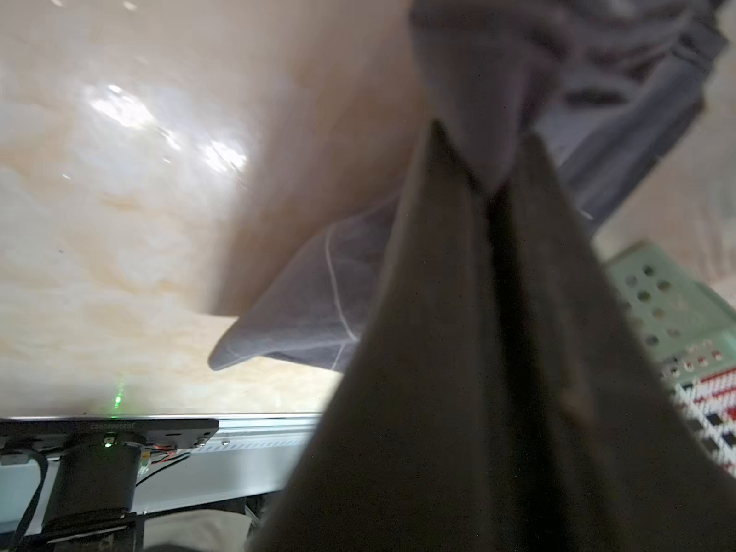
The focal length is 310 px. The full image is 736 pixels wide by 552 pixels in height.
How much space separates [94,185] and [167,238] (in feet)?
0.10

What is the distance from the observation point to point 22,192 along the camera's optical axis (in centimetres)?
10.5

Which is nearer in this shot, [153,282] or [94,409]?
[153,282]

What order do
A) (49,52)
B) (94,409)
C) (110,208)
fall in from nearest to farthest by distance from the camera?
(49,52), (110,208), (94,409)

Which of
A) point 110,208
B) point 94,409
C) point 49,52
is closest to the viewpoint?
point 49,52

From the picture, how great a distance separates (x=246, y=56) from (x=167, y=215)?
0.07m

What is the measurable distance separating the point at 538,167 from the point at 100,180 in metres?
0.15

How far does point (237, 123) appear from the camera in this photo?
11.5 centimetres

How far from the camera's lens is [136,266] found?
138 millimetres

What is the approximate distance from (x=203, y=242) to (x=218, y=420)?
0.22 metres

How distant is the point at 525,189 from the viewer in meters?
0.07

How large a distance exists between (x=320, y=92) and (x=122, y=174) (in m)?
0.08

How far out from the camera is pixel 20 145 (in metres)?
0.10

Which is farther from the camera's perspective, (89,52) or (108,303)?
(108,303)

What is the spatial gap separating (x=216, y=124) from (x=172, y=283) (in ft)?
0.26

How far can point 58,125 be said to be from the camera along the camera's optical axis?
98 mm

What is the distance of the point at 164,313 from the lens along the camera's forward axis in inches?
6.45

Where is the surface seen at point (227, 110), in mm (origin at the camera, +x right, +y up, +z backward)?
(-53, 58, -112)

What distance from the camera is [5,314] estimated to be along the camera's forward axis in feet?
0.44

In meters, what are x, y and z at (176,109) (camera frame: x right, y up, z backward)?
(-0.069, 0.056, -0.107)

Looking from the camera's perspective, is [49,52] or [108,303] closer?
[49,52]

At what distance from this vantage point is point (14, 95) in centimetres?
9.1

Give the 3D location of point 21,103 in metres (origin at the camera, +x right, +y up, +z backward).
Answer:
(-0.112, 0.052, -0.092)
